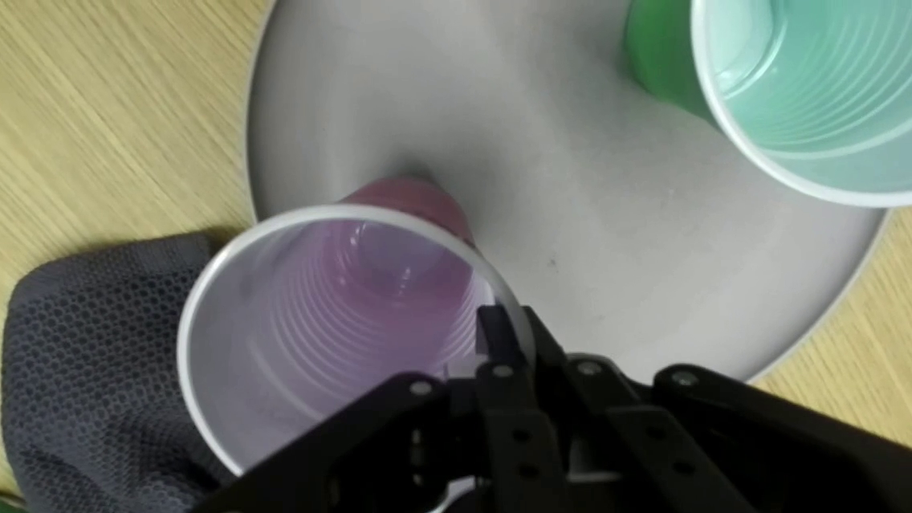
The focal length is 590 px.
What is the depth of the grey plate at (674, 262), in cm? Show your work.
Real span ≈ 26.8 cm
Edges: (264, 30), (848, 283)
Apparent span = √((848 − 264)² + (283 − 30)²) = 636 px
Depth = focal length × real span ÷ apparent span = 590 × 26.8 ÷ 636 = 24.9 cm
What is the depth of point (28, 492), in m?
0.304
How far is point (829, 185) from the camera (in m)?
0.143
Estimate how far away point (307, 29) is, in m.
0.246
